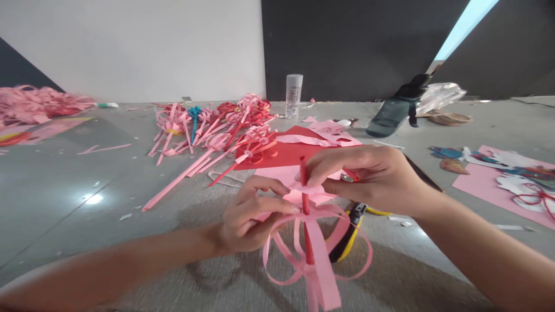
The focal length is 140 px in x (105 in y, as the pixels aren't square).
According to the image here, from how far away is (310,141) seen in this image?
18.15 inches

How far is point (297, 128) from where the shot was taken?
1.773ft

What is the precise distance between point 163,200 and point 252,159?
24.0 centimetres

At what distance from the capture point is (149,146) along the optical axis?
0.480 meters

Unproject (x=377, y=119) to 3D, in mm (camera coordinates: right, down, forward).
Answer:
(326, -160, 439)

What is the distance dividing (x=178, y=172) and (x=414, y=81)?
0.690 m

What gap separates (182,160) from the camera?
421 millimetres

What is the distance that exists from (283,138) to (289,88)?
25.5cm

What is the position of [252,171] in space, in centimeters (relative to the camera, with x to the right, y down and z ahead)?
(-6.4, 5.3, 37.3)

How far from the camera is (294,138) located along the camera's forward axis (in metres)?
0.478

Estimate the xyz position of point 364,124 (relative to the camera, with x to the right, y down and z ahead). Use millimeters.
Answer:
(355, -168, 545)

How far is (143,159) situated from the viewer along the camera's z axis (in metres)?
0.430

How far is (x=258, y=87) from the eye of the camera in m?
0.731

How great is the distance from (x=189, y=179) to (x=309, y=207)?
0.332 metres

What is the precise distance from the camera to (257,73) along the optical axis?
0.705 m

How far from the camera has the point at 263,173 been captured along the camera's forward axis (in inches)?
14.23

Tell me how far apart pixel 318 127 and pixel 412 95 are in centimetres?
27.0

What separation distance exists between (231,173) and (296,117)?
0.435m

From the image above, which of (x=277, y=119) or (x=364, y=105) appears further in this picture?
(x=364, y=105)
